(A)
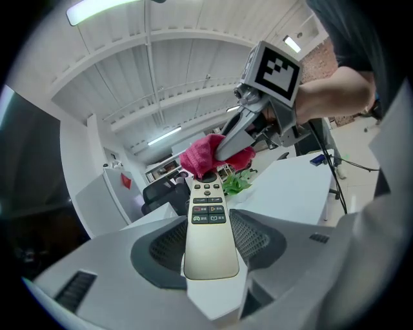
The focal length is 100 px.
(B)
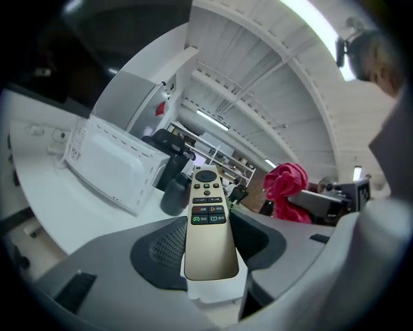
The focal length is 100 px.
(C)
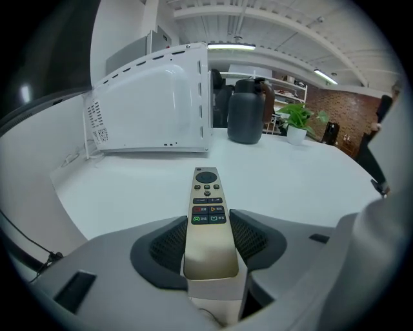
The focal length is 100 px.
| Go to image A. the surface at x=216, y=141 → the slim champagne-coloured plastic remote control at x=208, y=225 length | 0.130 metres |
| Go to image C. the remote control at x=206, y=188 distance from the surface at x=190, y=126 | 0.147 metres |
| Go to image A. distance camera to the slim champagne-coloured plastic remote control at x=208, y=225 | 0.091 metres |
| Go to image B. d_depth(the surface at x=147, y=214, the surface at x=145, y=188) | 0.056 metres |
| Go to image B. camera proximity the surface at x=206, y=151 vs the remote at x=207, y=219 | the remote at x=207, y=219 |
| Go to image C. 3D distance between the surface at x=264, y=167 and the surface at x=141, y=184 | 0.280 metres |
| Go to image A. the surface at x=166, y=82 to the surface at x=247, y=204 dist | 2.488 metres |
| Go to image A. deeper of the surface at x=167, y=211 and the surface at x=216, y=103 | the surface at x=216, y=103 |
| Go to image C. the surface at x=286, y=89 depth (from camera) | 2.366 metres |
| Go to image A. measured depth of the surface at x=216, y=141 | 0.168 metres |
